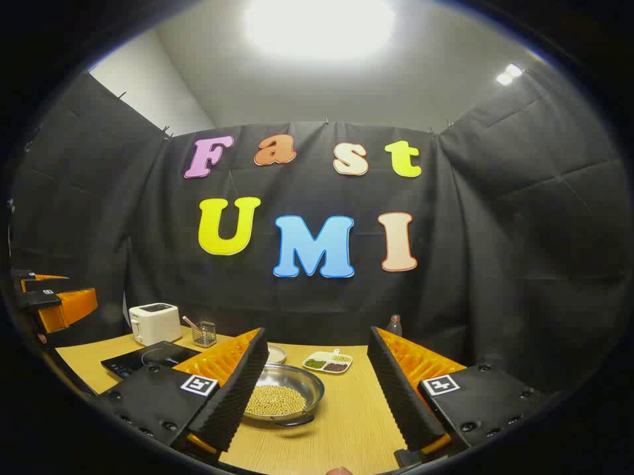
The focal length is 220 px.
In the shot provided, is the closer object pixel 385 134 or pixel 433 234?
pixel 433 234

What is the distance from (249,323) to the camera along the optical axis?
85.4cm

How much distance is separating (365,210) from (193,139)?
4.022ft

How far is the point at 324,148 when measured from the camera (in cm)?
107.7

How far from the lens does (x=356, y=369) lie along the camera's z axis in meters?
0.579

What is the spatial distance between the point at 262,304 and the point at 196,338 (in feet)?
1.136

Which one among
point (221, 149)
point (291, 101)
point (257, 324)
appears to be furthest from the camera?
point (291, 101)

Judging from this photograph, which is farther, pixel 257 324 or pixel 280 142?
pixel 280 142

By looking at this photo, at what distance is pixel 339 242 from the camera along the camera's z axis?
0.937 meters

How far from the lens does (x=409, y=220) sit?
953mm

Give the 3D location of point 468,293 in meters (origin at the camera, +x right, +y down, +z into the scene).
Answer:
(0.702, 0.288, 0.768)

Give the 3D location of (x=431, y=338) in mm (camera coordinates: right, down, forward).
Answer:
(554, 549, 808)

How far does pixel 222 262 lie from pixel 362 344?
77.1cm

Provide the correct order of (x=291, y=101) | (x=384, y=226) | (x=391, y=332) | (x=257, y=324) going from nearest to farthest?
1. (x=391, y=332)
2. (x=257, y=324)
3. (x=384, y=226)
4. (x=291, y=101)

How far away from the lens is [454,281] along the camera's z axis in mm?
829

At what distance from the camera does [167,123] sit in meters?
1.403

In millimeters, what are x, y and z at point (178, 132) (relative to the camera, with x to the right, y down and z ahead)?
(-1447, -1255, 1612)

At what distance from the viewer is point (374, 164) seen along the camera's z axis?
3.417ft

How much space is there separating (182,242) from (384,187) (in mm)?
1069

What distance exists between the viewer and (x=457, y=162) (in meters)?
0.918

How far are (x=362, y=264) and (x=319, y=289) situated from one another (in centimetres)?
22.7

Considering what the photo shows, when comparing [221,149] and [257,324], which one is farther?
[221,149]

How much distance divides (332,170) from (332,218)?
299 millimetres
